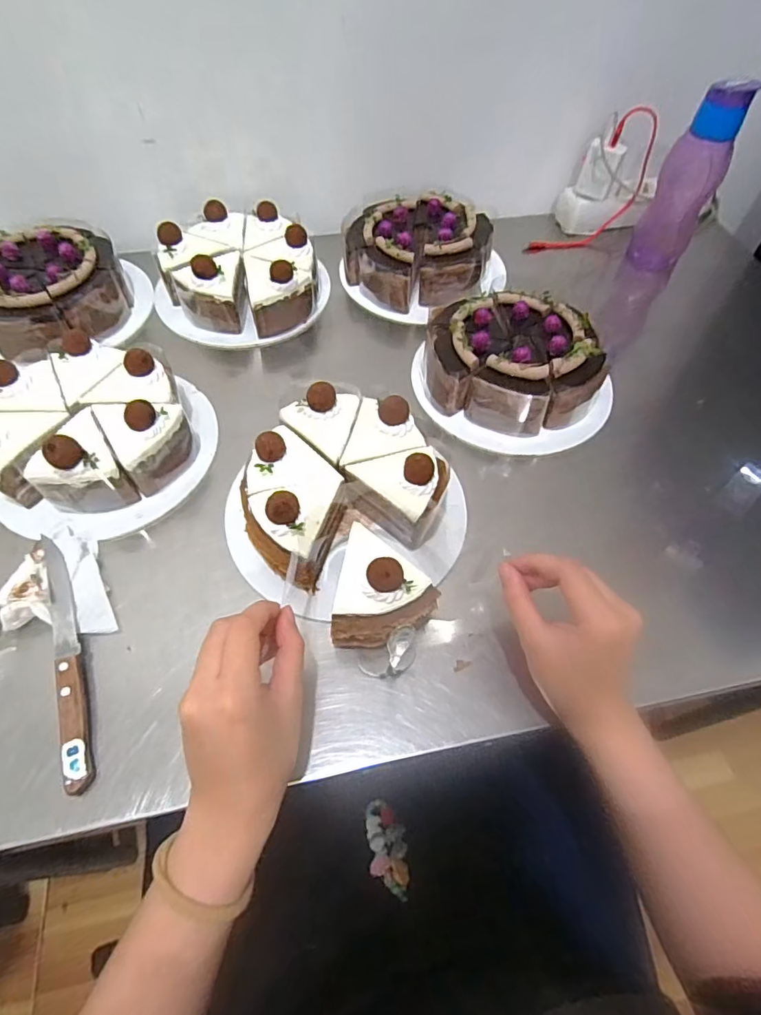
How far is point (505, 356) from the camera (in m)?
0.49
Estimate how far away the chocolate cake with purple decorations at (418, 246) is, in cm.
62.5
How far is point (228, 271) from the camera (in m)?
0.56
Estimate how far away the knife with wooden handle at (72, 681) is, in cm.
38.4
